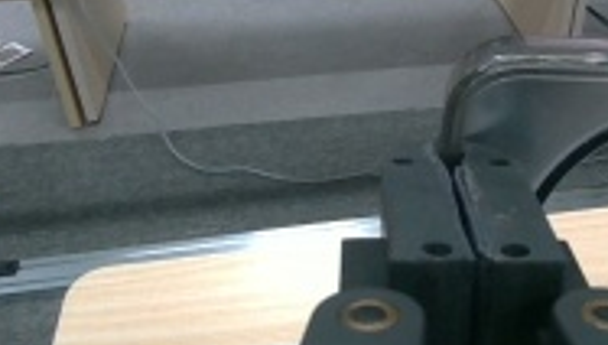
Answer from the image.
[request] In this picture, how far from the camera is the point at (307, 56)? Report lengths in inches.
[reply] 77.9
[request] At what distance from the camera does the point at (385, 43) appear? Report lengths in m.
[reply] 2.008
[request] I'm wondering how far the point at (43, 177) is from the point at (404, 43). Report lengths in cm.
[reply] 101.0
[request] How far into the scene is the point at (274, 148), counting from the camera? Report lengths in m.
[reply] 1.653
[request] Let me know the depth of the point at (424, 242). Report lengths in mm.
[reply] 82
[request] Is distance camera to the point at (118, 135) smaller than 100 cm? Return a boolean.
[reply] false
